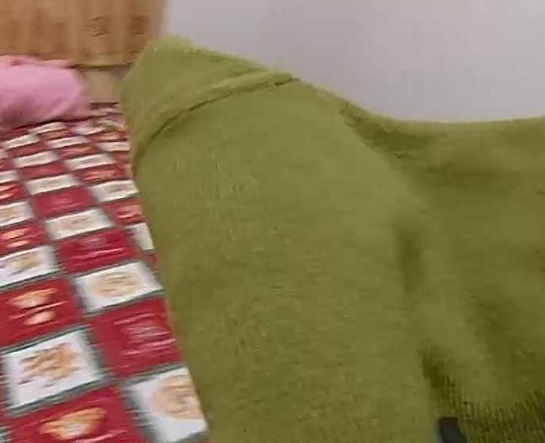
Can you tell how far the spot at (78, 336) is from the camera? About 15.9 in
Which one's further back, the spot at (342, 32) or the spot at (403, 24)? The spot at (342, 32)
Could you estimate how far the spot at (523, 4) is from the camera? About 42.7 in
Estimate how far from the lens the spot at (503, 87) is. About 46.5 in
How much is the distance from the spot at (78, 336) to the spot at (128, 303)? About 2.7 in
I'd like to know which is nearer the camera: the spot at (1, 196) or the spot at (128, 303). The spot at (128, 303)
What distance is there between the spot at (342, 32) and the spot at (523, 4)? About 27.4 in
